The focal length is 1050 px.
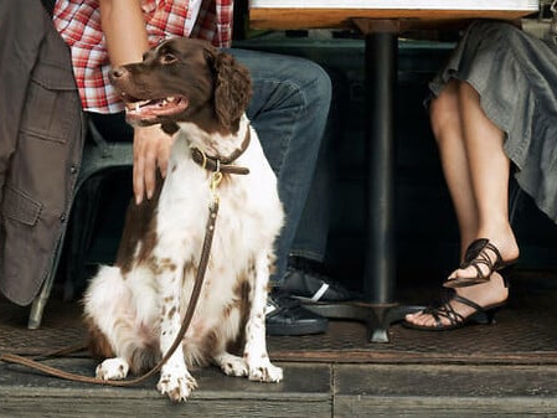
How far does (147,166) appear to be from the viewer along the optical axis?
3.01 metres

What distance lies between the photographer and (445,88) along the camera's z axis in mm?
3577

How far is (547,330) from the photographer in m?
3.48

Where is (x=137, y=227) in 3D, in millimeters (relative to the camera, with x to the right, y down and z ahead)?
(-404, 53, 3005)

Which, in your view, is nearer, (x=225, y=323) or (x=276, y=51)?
(x=225, y=323)

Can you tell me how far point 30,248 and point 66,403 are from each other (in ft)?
2.48

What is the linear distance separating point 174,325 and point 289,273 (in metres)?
0.97

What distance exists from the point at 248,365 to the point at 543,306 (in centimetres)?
143

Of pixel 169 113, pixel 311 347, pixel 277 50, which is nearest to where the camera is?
pixel 169 113

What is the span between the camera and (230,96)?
2.75 meters

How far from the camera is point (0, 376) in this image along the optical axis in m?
2.95

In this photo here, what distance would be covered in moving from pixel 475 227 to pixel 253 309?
3.29 ft

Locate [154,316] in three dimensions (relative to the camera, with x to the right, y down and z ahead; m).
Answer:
(-0.35, 0.30, 2.96)

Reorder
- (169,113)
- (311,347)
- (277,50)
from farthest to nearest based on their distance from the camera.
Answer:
(277,50), (311,347), (169,113)

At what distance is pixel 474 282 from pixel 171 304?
1.02 meters

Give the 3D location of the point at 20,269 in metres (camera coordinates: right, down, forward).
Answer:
(-0.84, 0.20, 3.43)

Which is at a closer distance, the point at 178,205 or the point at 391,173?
the point at 178,205

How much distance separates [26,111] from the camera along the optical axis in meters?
3.42

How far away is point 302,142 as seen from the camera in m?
3.42

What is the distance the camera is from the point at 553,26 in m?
3.60

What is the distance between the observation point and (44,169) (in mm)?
3415

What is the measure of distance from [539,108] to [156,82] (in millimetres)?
1413

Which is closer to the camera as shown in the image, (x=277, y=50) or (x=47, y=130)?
(x=47, y=130)
